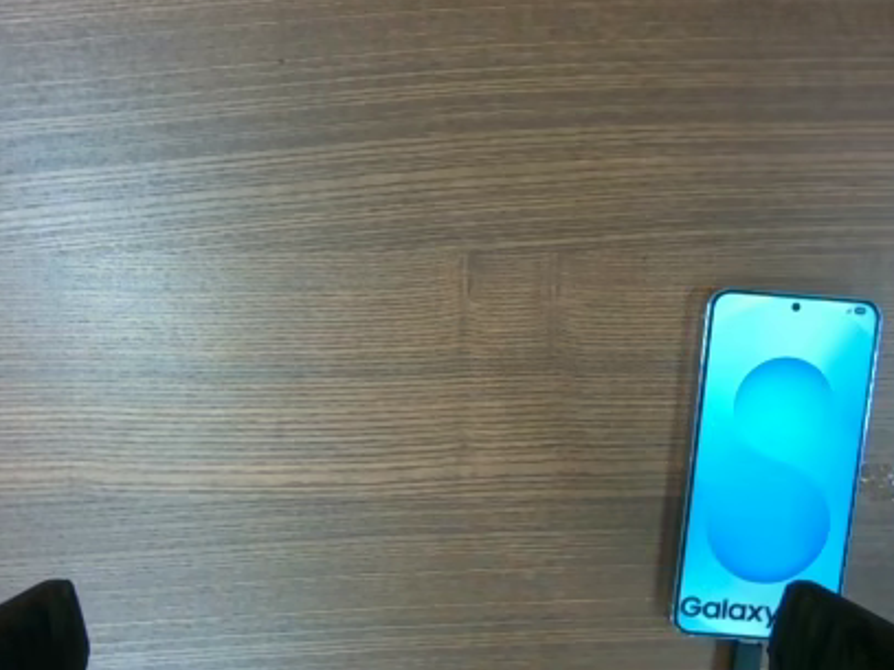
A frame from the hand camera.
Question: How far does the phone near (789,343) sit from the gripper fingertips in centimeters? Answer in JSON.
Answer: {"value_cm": 24.2}

